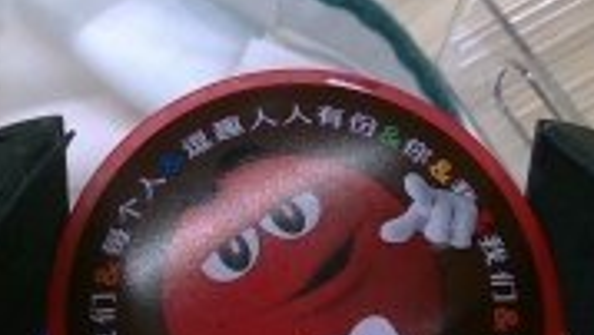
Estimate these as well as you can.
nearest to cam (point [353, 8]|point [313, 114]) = point [313, 114]
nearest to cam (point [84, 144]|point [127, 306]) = point [127, 306]
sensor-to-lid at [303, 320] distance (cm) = 7.6
